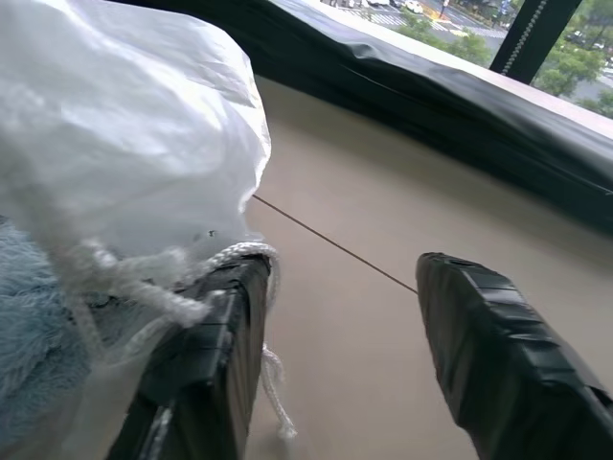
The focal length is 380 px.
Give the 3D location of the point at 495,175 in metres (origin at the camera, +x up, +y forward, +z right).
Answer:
(0.042, 0.293, 0.149)

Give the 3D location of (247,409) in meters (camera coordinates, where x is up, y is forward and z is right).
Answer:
(-0.033, 0.069, -0.010)

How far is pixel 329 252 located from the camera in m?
0.204

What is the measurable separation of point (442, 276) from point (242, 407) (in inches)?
1.95

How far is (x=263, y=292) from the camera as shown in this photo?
0.091 metres

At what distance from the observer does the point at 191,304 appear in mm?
63

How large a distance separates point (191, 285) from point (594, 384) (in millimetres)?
69

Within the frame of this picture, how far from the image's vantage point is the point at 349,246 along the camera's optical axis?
0.210 metres

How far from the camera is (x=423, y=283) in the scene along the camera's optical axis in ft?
0.321

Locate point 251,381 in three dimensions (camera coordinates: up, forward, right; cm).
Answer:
(-2.9, 7.3, -0.9)

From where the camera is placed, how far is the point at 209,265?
3.21 inches

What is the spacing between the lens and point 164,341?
0.060m

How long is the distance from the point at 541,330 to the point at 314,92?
0.306 meters

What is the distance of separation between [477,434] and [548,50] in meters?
0.713

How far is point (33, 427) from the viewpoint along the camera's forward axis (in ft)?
0.353

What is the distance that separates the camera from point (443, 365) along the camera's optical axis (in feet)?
0.264
